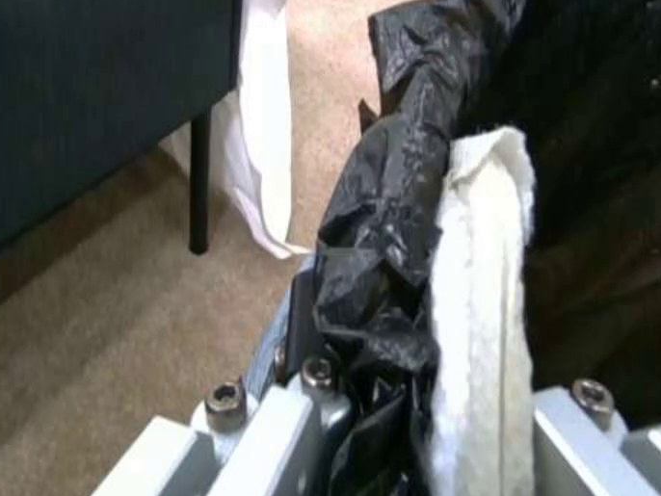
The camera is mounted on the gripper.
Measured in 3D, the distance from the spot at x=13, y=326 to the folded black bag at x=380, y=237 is 23.2 in.
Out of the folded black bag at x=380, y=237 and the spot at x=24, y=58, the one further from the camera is the spot at x=24, y=58.
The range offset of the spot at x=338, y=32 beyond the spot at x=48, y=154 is 31.2 in.
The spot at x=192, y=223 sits 25.4 in from the camera.
